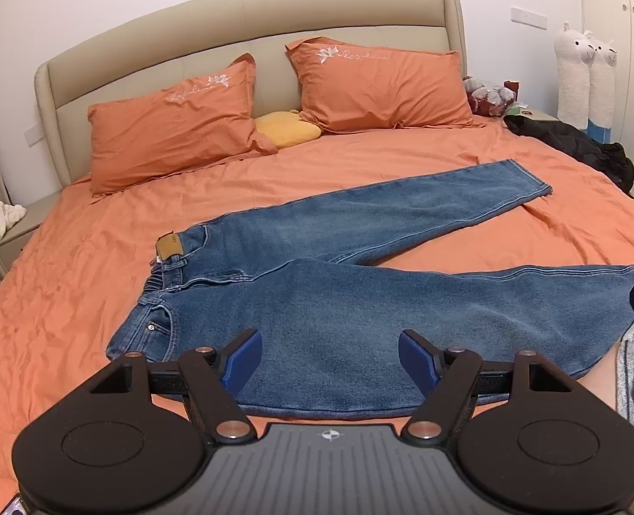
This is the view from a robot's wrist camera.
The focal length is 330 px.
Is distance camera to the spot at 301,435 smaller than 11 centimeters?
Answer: yep
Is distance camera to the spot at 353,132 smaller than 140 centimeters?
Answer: yep
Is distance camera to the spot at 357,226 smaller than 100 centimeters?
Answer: yep
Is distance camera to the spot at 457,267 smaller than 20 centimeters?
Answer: nope
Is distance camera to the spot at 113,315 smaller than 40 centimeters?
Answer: nope
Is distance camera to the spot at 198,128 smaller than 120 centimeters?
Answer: yep
